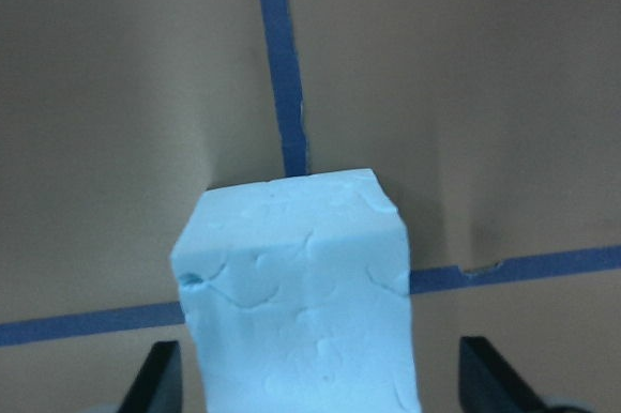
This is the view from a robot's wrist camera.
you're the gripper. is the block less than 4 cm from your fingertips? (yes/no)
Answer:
No
